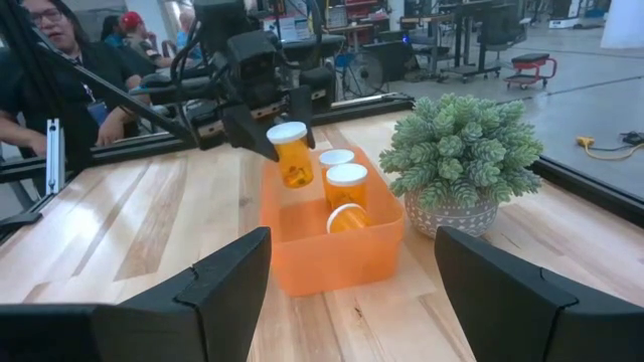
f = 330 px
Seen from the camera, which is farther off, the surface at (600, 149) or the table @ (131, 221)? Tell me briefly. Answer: The farther one is the surface at (600, 149).
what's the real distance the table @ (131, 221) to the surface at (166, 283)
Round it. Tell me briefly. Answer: Around 46 cm.
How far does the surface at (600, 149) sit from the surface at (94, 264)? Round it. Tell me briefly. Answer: I'd say 287 cm.
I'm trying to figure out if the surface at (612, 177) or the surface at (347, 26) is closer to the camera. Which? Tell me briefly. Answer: The surface at (612, 177) sits closer.
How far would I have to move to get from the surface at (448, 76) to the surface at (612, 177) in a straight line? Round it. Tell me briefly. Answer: Roughly 222 cm.
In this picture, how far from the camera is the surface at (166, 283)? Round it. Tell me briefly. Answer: I'd estimate 7 cm.
